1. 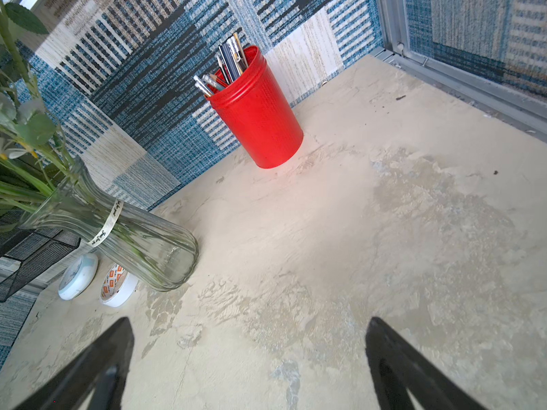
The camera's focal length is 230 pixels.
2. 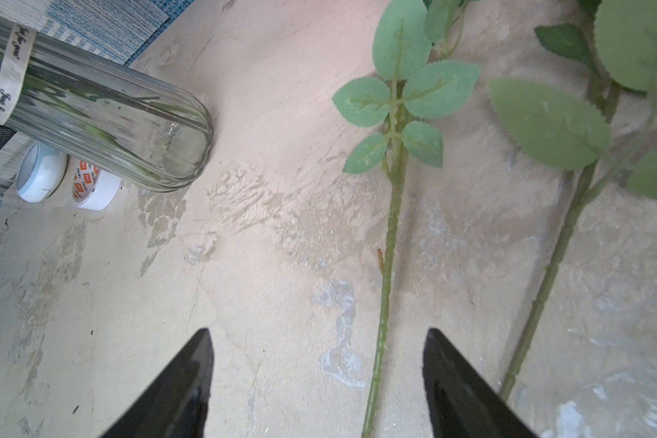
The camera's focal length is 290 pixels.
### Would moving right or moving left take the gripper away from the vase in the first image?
right

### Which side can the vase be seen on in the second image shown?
left

